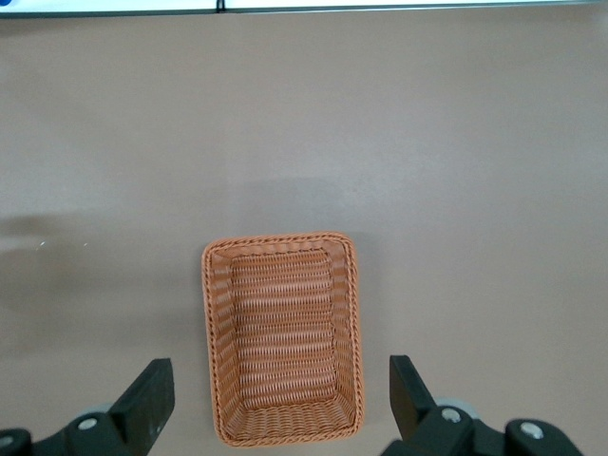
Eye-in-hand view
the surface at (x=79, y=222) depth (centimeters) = 63.3
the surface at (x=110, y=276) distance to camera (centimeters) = 63.7
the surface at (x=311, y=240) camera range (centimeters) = 59.9
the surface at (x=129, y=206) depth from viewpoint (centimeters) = 63.5
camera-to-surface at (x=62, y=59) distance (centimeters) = 62.4
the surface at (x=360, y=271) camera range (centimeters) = 65.0
